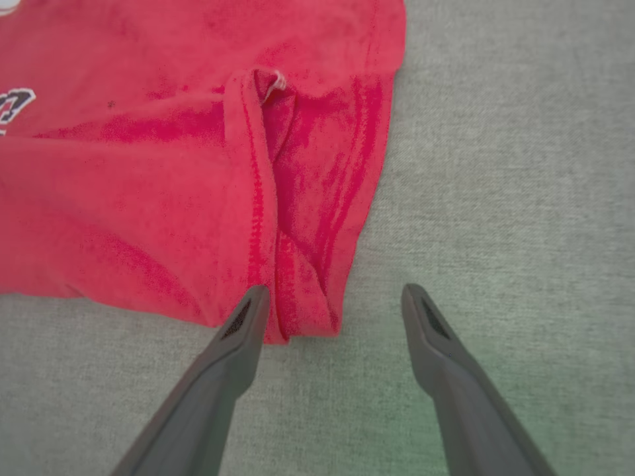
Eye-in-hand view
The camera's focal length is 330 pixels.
1. Give me the range from the camera to point (15,233). Answer in a sentence.
The distance between the lens and point (15,233) is 157 millimeters.
2. Tell me if point (604,205) is farther away than point (489,425). Reply YES or NO.
YES
3. Find the depth of point (514,307). Answer in a sentence.
In this image, the depth of point (514,307) is roughly 118 millimeters.
